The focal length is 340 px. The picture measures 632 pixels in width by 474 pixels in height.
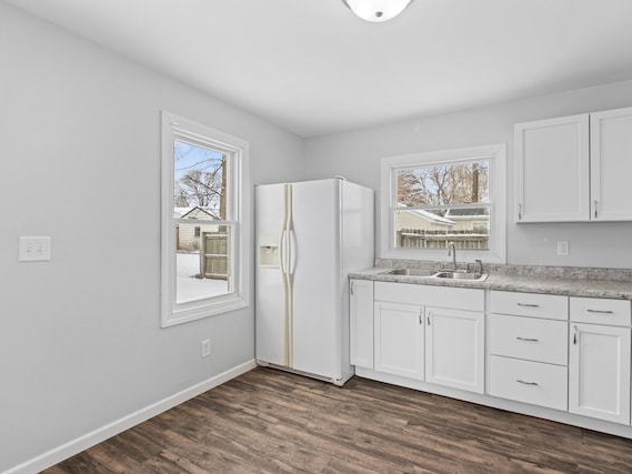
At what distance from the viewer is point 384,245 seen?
3.50 metres

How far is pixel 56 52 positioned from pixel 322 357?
271cm

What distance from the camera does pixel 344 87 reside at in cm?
266

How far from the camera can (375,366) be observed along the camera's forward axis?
2.89 m

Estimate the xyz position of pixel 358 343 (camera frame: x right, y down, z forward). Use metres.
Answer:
(0.37, 0.93, 2.97)

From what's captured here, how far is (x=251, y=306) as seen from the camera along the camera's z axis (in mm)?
3251

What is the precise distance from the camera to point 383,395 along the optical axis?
2.69 m

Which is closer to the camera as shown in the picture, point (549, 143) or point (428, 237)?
point (549, 143)

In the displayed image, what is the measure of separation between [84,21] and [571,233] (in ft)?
11.7

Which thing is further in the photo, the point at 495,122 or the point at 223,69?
the point at 495,122

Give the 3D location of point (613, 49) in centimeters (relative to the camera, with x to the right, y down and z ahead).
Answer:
(183, -116, 204)

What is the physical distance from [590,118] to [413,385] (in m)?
2.38

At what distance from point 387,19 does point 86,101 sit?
5.79ft

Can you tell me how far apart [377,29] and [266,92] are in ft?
3.75

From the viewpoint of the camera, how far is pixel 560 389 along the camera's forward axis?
2178 mm

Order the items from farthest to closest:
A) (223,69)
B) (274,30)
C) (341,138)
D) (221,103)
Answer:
(341,138)
(221,103)
(223,69)
(274,30)

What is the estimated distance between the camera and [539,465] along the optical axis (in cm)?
181

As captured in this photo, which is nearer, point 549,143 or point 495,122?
point 549,143

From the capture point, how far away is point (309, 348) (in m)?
2.99

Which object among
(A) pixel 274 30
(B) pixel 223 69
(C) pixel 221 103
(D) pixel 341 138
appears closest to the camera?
(A) pixel 274 30

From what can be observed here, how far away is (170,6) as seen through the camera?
1768 mm

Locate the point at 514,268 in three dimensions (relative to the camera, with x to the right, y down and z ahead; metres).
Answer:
(1.69, 0.26, 2.85)

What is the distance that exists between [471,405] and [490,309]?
75 centimetres
